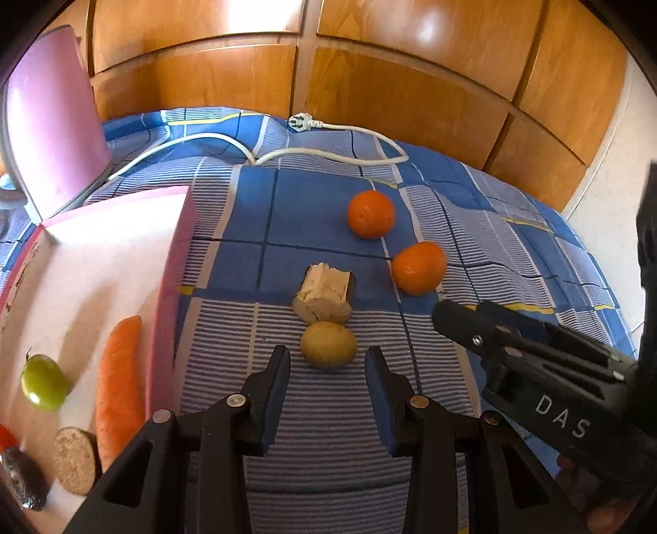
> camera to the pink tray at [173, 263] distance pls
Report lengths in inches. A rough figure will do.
~5 in
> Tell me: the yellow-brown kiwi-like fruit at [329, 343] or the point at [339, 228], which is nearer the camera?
the yellow-brown kiwi-like fruit at [329, 343]
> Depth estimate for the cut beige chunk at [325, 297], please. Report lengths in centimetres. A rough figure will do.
~13 cm
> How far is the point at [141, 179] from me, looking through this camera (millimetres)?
~189 mm
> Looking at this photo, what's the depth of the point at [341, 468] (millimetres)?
~97 mm
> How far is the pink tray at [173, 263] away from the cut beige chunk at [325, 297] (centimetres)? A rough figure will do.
~9 cm
